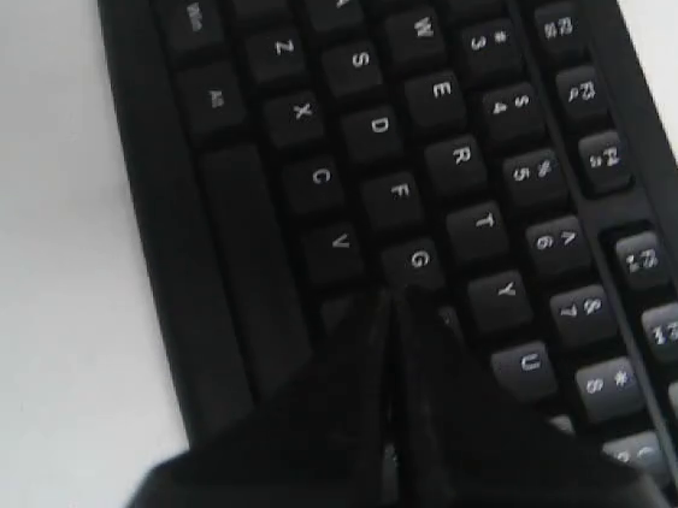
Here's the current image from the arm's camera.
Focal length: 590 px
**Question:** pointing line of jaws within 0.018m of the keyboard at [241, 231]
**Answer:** No

